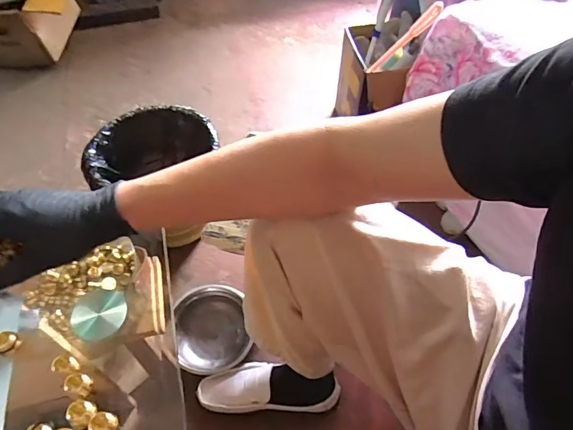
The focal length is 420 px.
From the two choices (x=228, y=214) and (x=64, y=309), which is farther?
(x=64, y=309)

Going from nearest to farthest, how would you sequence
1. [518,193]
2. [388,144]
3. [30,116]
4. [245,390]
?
1. [388,144]
2. [518,193]
3. [245,390]
4. [30,116]

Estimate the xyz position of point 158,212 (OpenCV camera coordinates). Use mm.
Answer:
(-130, -2, 425)

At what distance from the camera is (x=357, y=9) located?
176.8 cm

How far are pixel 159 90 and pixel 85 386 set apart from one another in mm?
1239

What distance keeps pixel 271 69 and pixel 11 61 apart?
0.868 meters

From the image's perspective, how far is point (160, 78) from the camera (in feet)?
4.791

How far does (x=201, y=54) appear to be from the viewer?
1.559 metres

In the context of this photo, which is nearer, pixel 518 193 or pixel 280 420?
pixel 518 193

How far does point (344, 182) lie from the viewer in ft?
1.278

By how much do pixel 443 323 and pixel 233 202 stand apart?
264 millimetres

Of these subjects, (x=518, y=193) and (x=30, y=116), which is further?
(x=30, y=116)

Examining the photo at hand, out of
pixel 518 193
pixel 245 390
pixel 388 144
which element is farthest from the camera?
pixel 245 390

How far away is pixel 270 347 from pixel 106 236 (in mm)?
348

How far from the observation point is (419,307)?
1.502 ft

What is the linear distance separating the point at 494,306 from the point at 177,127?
2.558ft

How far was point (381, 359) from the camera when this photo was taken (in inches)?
18.92

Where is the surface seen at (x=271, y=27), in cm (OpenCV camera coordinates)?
(-6.0, -72.8, 164.1)

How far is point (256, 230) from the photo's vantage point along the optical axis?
0.462 m

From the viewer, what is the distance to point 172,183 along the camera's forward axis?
41.1cm

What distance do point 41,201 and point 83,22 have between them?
1473mm

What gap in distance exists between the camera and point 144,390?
2.682ft

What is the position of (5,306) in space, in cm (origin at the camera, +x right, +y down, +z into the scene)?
(-28.1, 9.2, 41.7)
